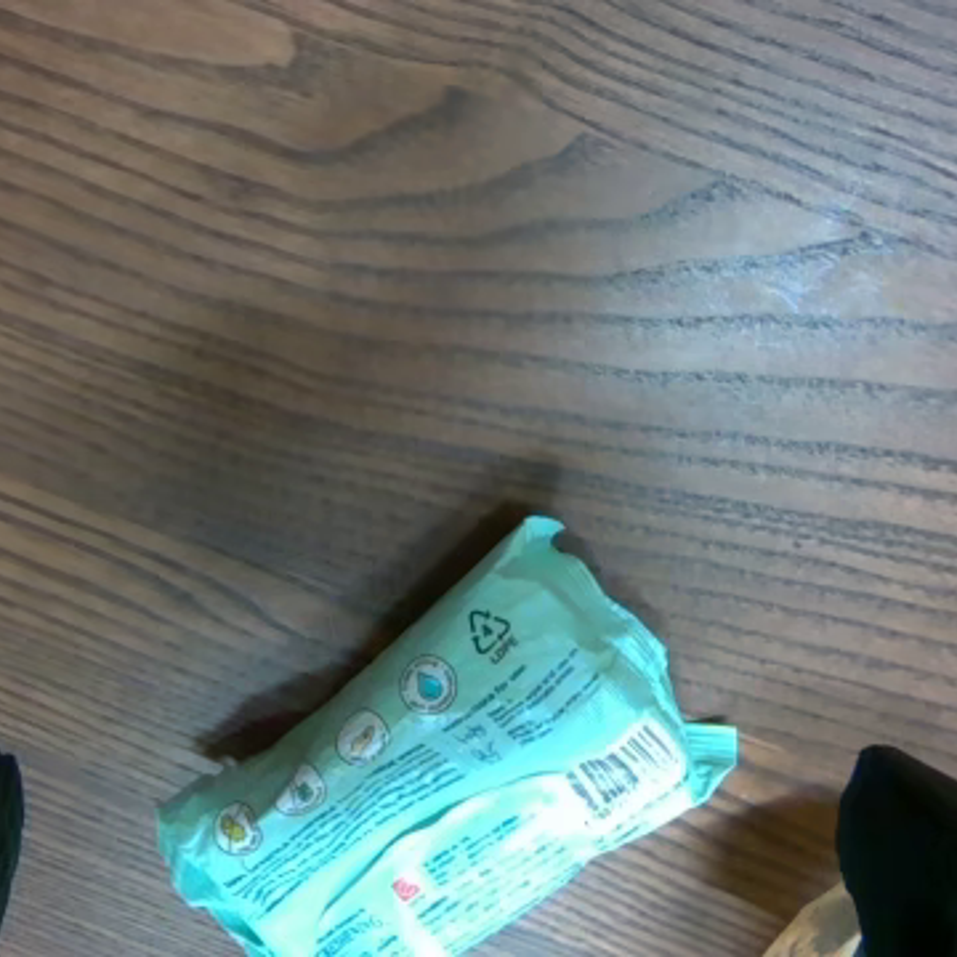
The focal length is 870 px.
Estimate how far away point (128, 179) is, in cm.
20.1
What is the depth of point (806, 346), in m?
0.193
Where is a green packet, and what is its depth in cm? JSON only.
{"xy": [501, 753], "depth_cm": 19.3}
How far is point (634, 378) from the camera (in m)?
0.199
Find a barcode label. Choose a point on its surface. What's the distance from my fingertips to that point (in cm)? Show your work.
Where the fingertips would meet: at (412, 786), depth ≈ 9.5 cm
Barcode label: at (636, 772), depth ≈ 19.7 cm
Ahead = object depth - fingertip depth = 19.7 - 9.5 = 10.2 cm
Right of the fingertips ≈ 5.0 cm
Down from the fingertips ≈ 3.3 cm
Total distance = √(ahead² + right² + down²) = √(10.2² + 5.0² + 3.3²) = 11.8 cm
